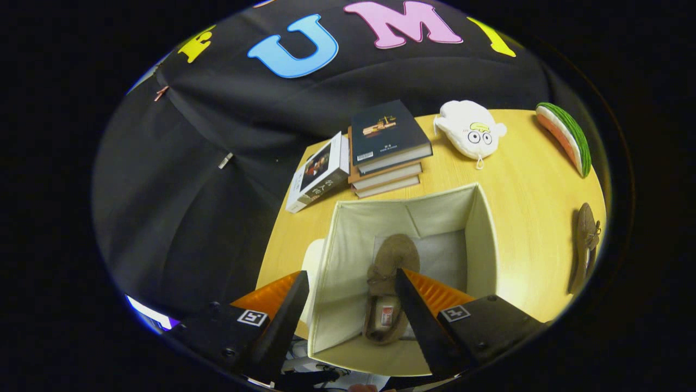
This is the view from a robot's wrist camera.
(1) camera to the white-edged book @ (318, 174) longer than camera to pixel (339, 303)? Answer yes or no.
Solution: yes
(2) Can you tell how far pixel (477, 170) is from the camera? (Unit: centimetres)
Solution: That's 34.2 centimetres.
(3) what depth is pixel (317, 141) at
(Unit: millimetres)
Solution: About 727 millimetres.
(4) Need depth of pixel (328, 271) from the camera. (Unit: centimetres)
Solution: Its depth is about 21.0 centimetres.
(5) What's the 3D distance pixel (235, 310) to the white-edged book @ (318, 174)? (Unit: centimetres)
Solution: Roughly 40.5 centimetres in a straight line.
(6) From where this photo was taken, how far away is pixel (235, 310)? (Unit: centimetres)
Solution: Roughly 6.3 centimetres.
